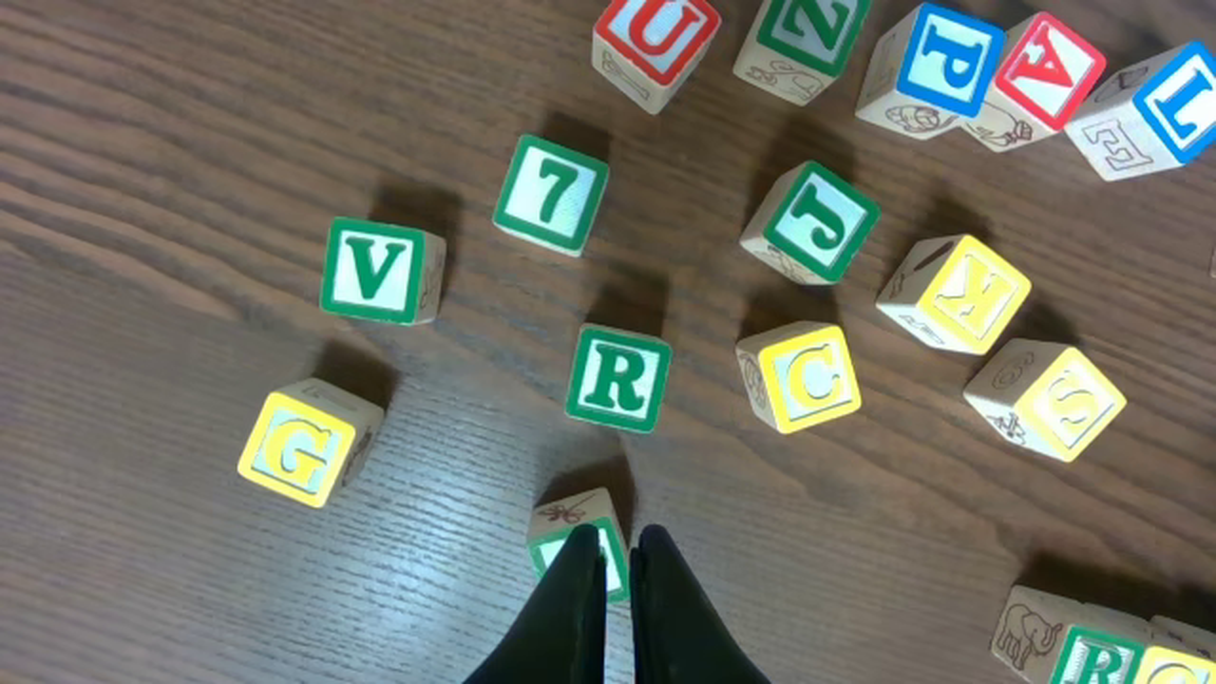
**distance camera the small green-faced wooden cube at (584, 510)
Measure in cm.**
21.5

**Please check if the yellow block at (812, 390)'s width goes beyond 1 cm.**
Yes

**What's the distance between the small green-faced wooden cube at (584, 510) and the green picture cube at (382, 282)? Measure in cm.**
10.1

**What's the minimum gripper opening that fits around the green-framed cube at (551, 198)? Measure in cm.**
3.0

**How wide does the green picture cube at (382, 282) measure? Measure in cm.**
3.5

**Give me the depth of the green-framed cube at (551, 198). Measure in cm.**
19.3

